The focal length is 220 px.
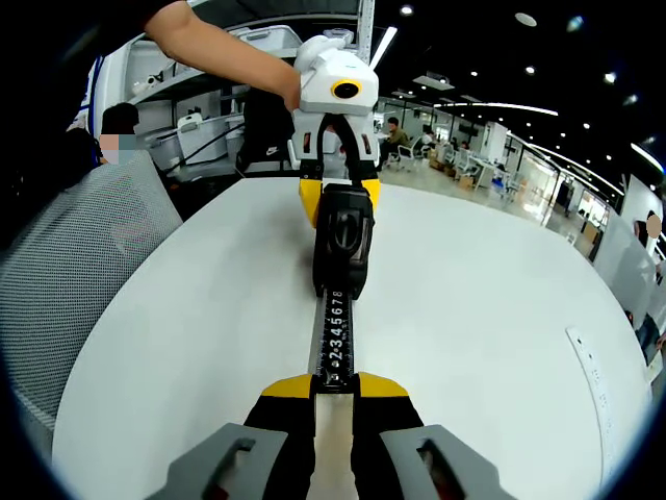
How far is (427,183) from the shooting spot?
3.304m

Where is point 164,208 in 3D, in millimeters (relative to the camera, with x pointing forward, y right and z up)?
(275, -282, 94)

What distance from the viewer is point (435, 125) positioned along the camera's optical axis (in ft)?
14.133

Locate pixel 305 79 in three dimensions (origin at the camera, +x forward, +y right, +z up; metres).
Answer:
(0.145, -0.027, 0.168)

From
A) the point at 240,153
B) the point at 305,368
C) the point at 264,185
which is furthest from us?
the point at 240,153

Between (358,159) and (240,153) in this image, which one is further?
(240,153)

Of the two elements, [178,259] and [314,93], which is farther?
[178,259]

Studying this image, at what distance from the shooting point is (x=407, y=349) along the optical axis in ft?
0.509

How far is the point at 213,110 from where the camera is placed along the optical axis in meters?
1.852

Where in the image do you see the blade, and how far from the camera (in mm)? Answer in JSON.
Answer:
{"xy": [335, 342], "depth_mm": 139}

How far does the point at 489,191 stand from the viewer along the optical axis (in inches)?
144.25

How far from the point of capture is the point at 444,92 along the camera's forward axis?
11.069 feet

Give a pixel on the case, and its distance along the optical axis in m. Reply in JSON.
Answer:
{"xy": [343, 242], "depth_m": 0.165}

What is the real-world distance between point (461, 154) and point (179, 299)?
493.2 cm

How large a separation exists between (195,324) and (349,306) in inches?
5.06

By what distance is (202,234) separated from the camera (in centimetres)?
26.6

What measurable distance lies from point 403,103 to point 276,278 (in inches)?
233.01

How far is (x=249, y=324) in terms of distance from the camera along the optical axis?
0.528ft

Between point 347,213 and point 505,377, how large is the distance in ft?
0.644
